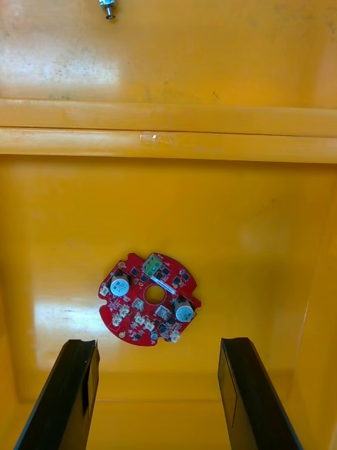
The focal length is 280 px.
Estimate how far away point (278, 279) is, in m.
0.262
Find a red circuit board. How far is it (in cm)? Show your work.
Location: (175, 280)
Edge pixels: (119, 337), (177, 262)
Size in pixels = √((177 - 119)² + (337 - 262)²) = 95 px
Actual size ≈ 8.9 cm
Distance = focal length · actual size / size in pixels = 280 · 8.9 / 95 = 26.2 cm
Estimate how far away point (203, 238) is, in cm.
24.7
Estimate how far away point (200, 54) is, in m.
0.204
